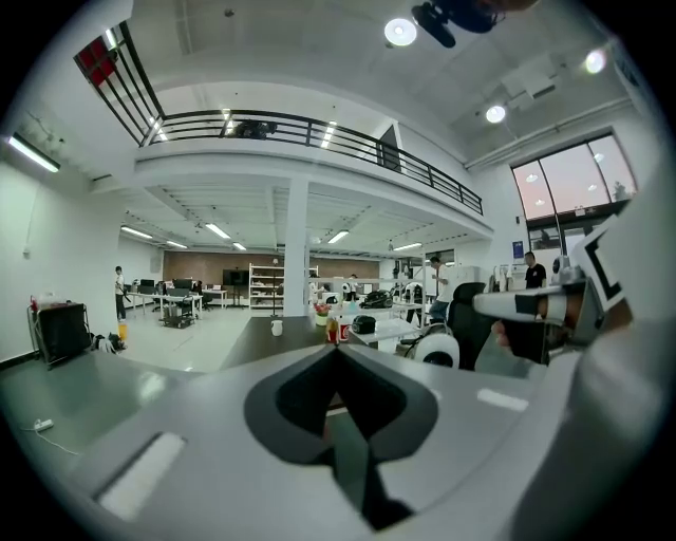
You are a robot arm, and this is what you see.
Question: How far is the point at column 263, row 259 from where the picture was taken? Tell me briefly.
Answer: It's 603 centimeters away.

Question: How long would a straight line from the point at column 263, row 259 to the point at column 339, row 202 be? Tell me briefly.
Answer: 445 centimeters or so.

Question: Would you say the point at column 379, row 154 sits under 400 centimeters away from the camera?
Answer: yep

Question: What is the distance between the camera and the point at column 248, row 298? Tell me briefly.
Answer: Depth: 585 centimeters.

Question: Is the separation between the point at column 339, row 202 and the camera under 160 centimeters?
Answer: nope

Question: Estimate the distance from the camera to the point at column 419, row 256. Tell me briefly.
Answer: 243 centimeters, roughly.

